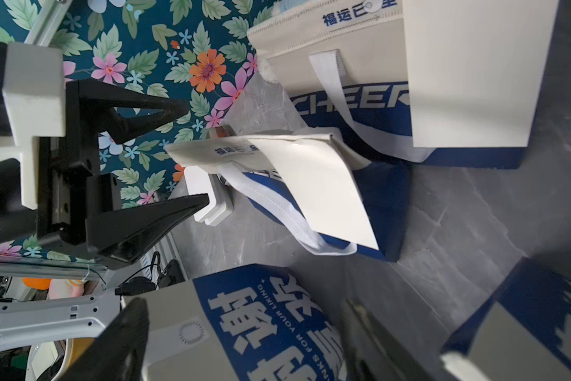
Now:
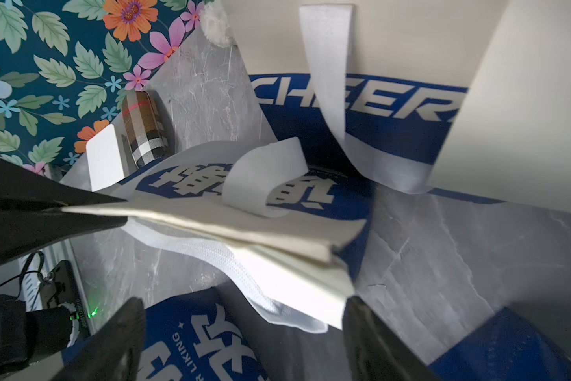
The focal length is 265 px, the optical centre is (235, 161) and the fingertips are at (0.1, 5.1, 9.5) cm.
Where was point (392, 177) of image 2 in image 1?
[407, 152]
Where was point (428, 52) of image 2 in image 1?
[387, 65]
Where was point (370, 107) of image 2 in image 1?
[371, 103]
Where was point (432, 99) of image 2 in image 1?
[403, 91]
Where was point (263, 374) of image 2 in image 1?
[328, 321]
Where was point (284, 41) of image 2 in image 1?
[306, 75]
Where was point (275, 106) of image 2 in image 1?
[310, 115]
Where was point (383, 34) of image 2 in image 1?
[359, 60]
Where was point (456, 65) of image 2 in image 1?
[403, 68]
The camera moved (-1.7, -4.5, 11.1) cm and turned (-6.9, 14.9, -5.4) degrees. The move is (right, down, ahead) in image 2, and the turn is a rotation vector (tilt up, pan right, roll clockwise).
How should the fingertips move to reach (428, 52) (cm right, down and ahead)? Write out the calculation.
Same point in image 1: (387, 65)
Lens distortion: small
Corrected for the turn = (387, 65) rotated by (6.9, -14.9, 5.4) degrees = (319, 51)
Parallax in x = 319 - 428 = -109 px
Pixels from centre = 319 - 235 = 84 px
Depth = (focal length * move right - pixels from centre * move ahead) / parallax = (265 * (-1.7) - 84 * 11.1) / (-109) = (-450.5 - 932.4) / (-109) = -1382.9 / (-109) = 12.7 cm
Right of the camera ≈ 9.2 cm
Down from the camera ≈ -4.9 cm
From the fingertips = (right, down, depth) - fingertips = (9.2, -4.9, 12.7) - (0.1, 5.1, 9.5) = (9.1, -10.0, 3.2) cm
Would the fingertips close on that exact spot? no
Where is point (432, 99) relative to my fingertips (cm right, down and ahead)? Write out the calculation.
Same point in image 1: (403, 91)
Lens distortion: small
Corrected for the turn = (403, 91) rotated by (6.9, -14.9, 5.4) degrees = (329, 78)
Parallax in x = 329 - 432 = -103 px
Pixels from centre = 329 - 235 = 94 px
Depth = (focal length * move right - pixels from centre * move ahead) / parallax = (265 * (-1.7) - 94 * 11.1) / (-103) = (-450.5 - 1043.4) / (-103) = -1493.9 / (-103) = 14.5 cm
Right of the camera ≈ 10.8 cm
Down from the camera ≈ -3.1 cm
From the fingertips = (right, down, depth) - fingertips = (10.8, -3.1, 14.5) - (0.1, 5.1, 9.5) = (10.7, -8.2, 5.0) cm
Would the fingertips close on that exact spot? no
